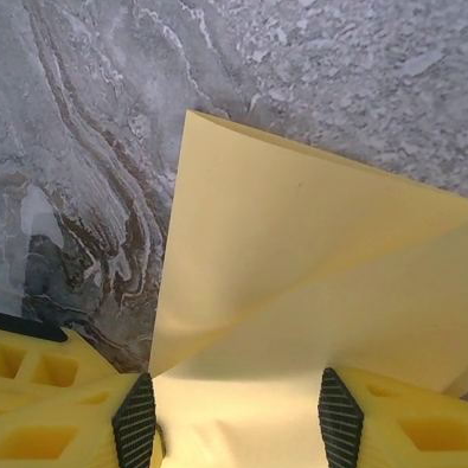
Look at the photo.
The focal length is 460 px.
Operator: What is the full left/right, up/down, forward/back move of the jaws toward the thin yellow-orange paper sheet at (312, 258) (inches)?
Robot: Right by 0.6 in, up by 1.1 in, forward by 0.3 in
